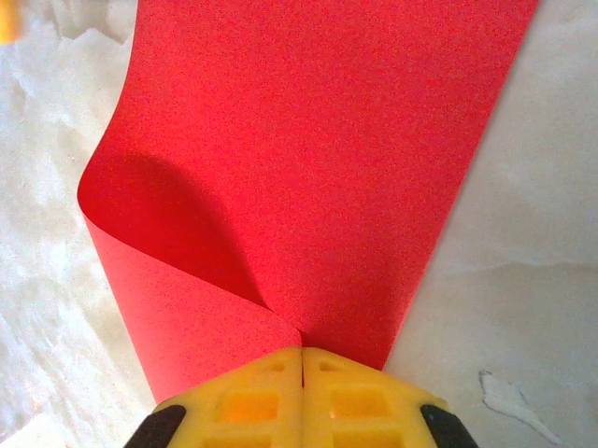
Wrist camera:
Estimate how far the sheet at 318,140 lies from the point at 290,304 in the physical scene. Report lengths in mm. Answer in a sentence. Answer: The vector from the point at 290,304 to the sheet at 318,140 has a length of 40 millimeters.
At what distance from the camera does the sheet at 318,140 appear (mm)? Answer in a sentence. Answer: In camera coordinates, the sheet at 318,140 has a depth of 81 millimeters.
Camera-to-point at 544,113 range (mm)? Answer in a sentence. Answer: Looking through the camera, the point at 544,113 is about 61 millimeters away.
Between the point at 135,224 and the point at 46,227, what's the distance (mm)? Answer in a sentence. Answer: The point at 135,224 and the point at 46,227 sit about 60 millimeters from each other.
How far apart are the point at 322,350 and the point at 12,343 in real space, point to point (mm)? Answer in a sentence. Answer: The direct distance between the point at 322,350 and the point at 12,343 works out to 186 millimeters.
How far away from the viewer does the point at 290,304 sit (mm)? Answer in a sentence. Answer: The z-distance from the camera to the point at 290,304 is 92 millimeters.
